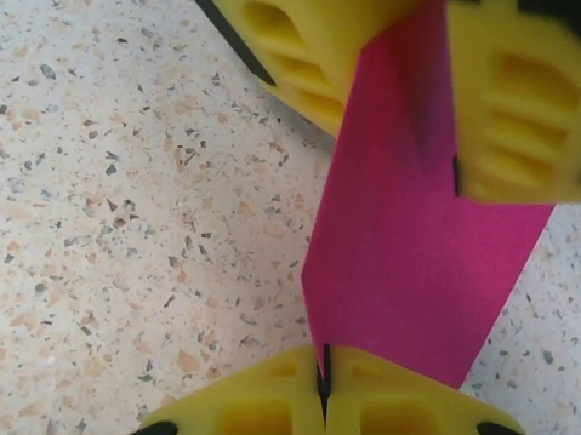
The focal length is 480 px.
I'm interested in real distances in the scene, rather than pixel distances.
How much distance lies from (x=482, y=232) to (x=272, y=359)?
0.07 metres

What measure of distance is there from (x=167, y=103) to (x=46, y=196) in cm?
3.7

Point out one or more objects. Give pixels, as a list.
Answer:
- paper (426, 252)

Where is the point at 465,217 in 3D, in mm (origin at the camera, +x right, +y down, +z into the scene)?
(45, 0, 120)

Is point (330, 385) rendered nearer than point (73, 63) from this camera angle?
Yes

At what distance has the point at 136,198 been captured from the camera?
0.12 meters

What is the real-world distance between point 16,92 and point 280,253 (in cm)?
7.4

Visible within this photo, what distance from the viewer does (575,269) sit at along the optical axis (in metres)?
0.15

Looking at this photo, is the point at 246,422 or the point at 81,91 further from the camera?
the point at 81,91

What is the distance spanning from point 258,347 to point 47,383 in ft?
0.14

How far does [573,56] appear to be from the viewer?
0.04m

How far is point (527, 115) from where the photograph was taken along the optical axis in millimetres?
59

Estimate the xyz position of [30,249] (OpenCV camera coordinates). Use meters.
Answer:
(-0.056, 0.007, 0.105)

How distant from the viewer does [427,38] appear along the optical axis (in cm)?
8.6

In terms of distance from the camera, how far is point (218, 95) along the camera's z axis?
12.9cm

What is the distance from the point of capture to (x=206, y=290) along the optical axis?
113mm

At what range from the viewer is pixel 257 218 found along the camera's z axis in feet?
0.40
